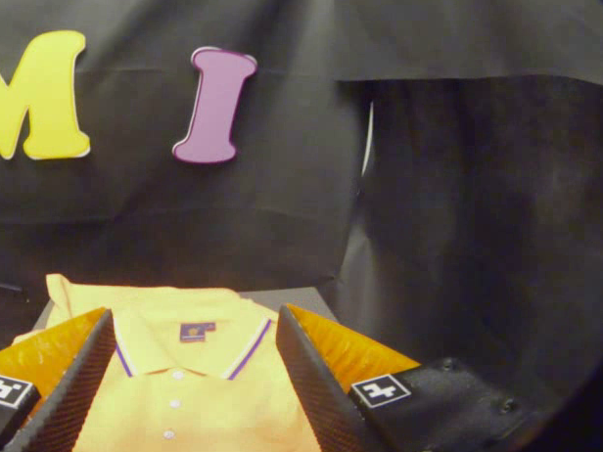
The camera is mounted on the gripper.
**farther from camera: the black booth wall @ (115, 213) or the orange-yellow polo shirt @ (179, 405)?**
The more distant is the black booth wall.

**Could you check if the spot at pixel (394, 66) is closer to the camera than 82 centimeters? True or false?**
true

**Looking at this photo, what's the depth of the spot at pixel (363, 28)? Answer in cm.**
I'd say 50.9 centimeters.

**Of the spot at pixel (405, 275) and the spot at pixel (107, 113), which lies nearer to the camera?**
Going with the spot at pixel (107, 113).

**Tell me the distance between the black booth wall @ (115, 213) and the spot at pixel (405, 275). Answer in cm.**
About 65.1 centimeters apart.

**How far is the spot at pixel (93, 226) from me, looking through this camera? Answer in cm.**
Estimated at 58.7 centimeters.

**Say the depth of the spot at pixel (135, 368). Answer in cm.**
Roughly 23.5 centimeters from the viewpoint.

